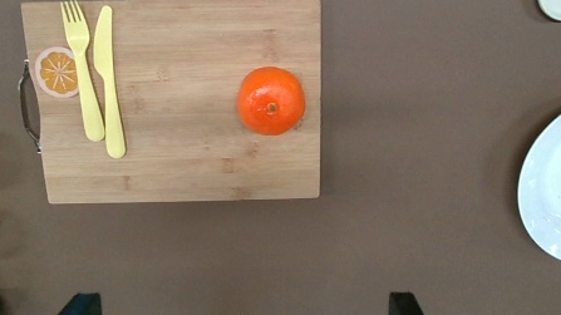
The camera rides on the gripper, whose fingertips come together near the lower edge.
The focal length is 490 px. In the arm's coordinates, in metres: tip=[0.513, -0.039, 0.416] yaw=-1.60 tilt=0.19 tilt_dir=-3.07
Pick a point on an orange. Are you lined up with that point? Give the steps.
Orange: pixel (271, 94)
Spot straight below the gripper: (260, 88)
Gap right in the image ≈ 0.011 m
Gap up in the image ≈ -0.007 m
Image right, in the arm's axes = (cos(yaw), sin(yaw)) = (cos(-1.60), sin(-1.60)) = (-0.029, -1.000)
Image up, in the arm's axes = (-sin(yaw), cos(yaw)) = (1.000, -0.029)
Move = gap right × image right + gap up × image up = 0.011 × (-0.029, -1.000) + (-0.007) × (1.000, -0.029) = (-0.007, -0.011) m
New position = tip + move = (0.513, -0.039) + (-0.007, -0.011) = (0.506, -0.050) m
Distance to move = √((-0.007)² + (-0.011)²) = 0.013 m
Lined up (within 0.02 m)? 0.013 < 0.02, so yes
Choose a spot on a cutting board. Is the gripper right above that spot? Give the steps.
Cutting board: pixel (186, 52)
Spot straight below the gripper: (260, 88)
Gap right in the image ≈ -0.083 m
Gap up in the image ≈ 0.033 m
Image right, in the arm's axes = (cos(yaw), sin(yaw)) = (cos(-1.60), sin(-1.60)) = (-0.029, -1.000)
Image up, in the arm's axes = (-sin(yaw), cos(yaw)) = (1.000, -0.029)
Move = gap right × image right + gap up × image up = -0.083 × (-0.029, -1.000) + 0.033 × (1.000, -0.029) = (0.035, 0.082) m
New position = tip + move = (0.513, -0.039) + (0.035, 0.082) = (0.548, 0.043) m
Distance to move = √(0.035² + 0.082²) = 0.089 m
Lined up (within 0.02 m)? 0.089 ≥ 0.02, so no
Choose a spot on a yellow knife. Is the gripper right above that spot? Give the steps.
Yellow knife: pixel (102, 48)
Spot straight below the gripper: (260, 88)
Gap right in the image ≈ -0.174 m
Gap up in the image ≈ 0.040 m
Image right, in the arm's axes = (cos(yaw), sin(yaw)) = (cos(-1.60), sin(-1.60)) = (-0.029, -1.000)
Image up, in the arm's axes = (-sin(yaw), cos(yaw)) = (1.000, -0.029)
Move = gap right × image right + gap up × image up = -0.174 × (-0.029, -1.000) + 0.040 × (1.000, -0.029) = (0.045, 0.173) m
New position = tip + move = (0.513, -0.039) + (0.045, 0.173) = (0.558, 0.134) m
Distance to move = √(0.045² + 0.173²) = 0.179 m
Lined up (within 0.02 m)? 0.179 ≥ 0.02, so no
